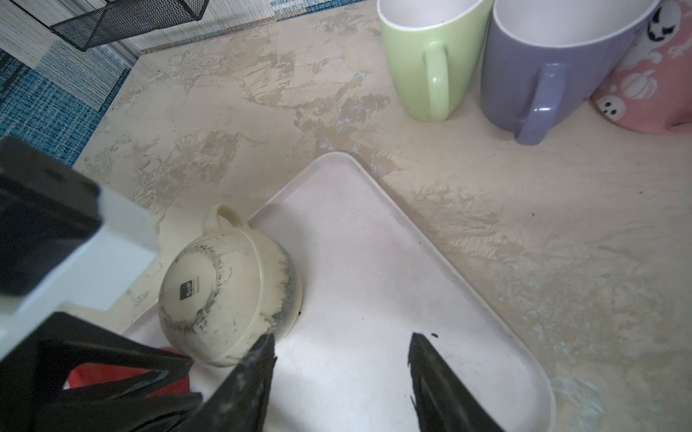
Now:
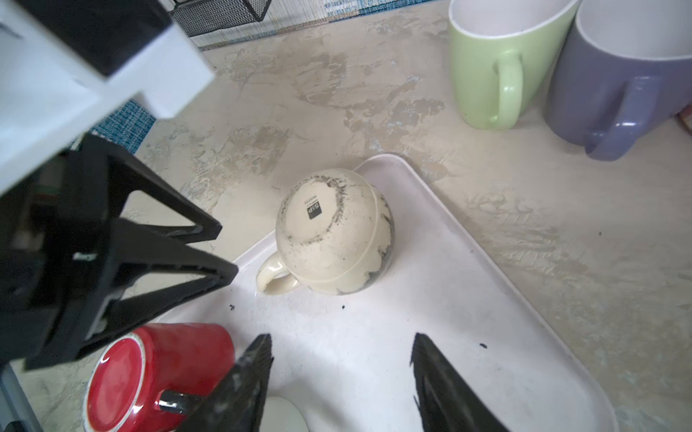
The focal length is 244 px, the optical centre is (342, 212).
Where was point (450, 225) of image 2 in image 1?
[399, 218]
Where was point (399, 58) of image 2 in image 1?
[346, 55]
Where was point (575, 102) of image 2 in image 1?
[501, 90]
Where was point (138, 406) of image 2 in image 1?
out of view
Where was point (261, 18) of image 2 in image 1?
[199, 17]
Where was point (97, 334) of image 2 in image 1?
moved
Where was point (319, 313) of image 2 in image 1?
hidden
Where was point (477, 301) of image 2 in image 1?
[427, 291]
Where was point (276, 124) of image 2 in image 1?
[225, 128]
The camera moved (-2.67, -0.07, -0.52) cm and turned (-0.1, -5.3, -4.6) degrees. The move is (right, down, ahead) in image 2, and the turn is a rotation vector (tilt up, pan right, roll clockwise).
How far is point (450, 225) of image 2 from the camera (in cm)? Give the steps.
In image 1: (399, 218)
Lens distortion: small
Corrected for the turn = (399, 218) rotated by (0.1, 5.3, 4.6) degrees = (423, 223)
Disparity in x = 423 − 450 = -27 px
Pixels from centre = 423 − 342 = 81 px
Depth = (focal length × move right − pixels from centre × move ahead) / disparity = (244 × (-2.67) − 81 × (-0.52)) / (-27) = (-651.48 − (-42.12)) / (-27) = -609.36 / (-27) = 22.6 cm
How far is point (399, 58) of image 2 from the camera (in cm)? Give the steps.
In image 1: (346, 55)
Lens distortion: small, but non-square pixels can throw off triangulation
Depth ≈ 33.9 cm
